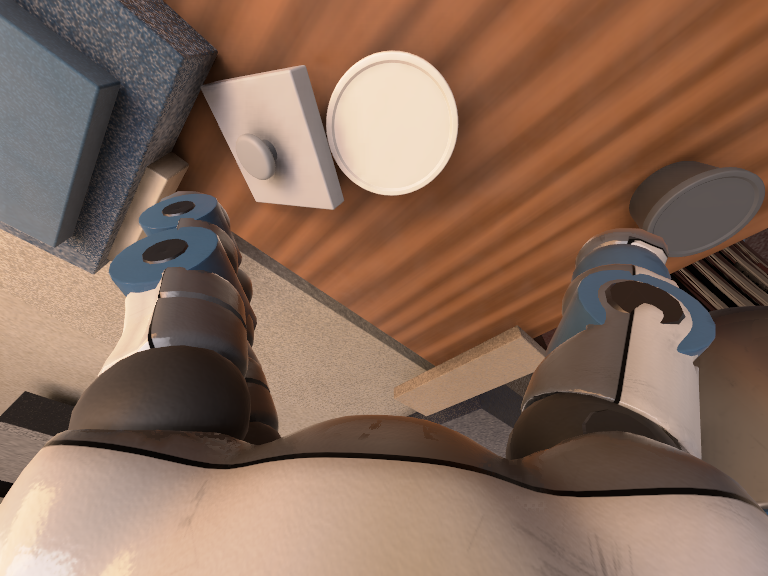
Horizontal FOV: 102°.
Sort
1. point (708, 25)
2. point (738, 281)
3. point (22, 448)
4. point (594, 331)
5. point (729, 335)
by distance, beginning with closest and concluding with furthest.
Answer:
point (594, 331), point (708, 25), point (729, 335), point (738, 281), point (22, 448)

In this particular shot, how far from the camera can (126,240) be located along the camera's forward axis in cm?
36.2

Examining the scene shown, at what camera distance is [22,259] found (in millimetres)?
572

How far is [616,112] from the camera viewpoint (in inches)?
11.63

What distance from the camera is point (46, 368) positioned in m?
0.82

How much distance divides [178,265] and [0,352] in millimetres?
1172

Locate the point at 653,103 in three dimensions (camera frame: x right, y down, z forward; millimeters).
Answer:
(252, -172, 289)

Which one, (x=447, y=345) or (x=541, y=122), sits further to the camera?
(x=447, y=345)

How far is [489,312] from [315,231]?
287 mm

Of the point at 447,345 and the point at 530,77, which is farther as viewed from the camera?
the point at 447,345

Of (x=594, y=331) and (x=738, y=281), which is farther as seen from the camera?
(x=738, y=281)

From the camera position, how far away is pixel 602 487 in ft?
0.12

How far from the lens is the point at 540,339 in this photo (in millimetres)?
1486

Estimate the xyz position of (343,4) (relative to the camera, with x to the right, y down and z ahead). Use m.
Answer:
(-0.033, -0.231, 0.253)

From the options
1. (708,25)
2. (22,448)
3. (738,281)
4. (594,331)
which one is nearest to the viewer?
(594,331)

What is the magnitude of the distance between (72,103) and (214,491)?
33.2cm

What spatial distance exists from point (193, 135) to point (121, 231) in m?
0.14

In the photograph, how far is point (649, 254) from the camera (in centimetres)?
8.7

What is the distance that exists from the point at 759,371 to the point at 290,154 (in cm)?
64.4

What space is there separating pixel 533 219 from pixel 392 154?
198mm

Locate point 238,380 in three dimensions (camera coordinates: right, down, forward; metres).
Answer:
(-0.026, 0.017, 0.055)

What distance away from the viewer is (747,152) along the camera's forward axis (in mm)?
314

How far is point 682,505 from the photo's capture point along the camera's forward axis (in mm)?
33
